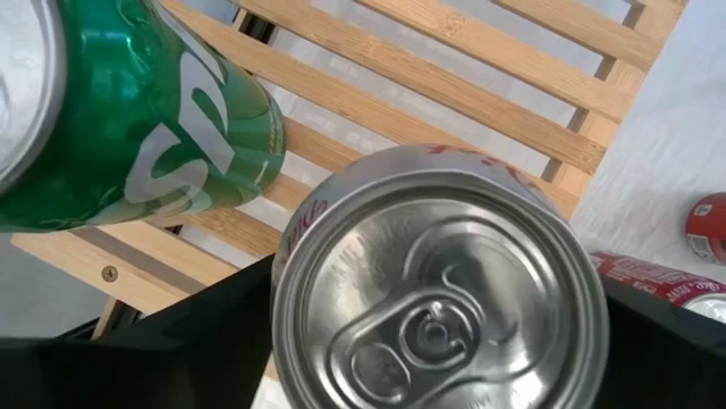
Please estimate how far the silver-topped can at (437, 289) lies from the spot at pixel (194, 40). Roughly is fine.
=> 0.09 m
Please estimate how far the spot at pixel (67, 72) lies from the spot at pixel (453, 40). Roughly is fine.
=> 0.16 m
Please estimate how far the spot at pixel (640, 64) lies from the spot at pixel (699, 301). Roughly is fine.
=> 0.15 m
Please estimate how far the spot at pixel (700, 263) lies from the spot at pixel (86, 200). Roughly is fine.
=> 0.46 m
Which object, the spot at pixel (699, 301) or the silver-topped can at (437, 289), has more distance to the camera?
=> the spot at pixel (699, 301)
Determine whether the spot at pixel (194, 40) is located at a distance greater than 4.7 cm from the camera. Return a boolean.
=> true
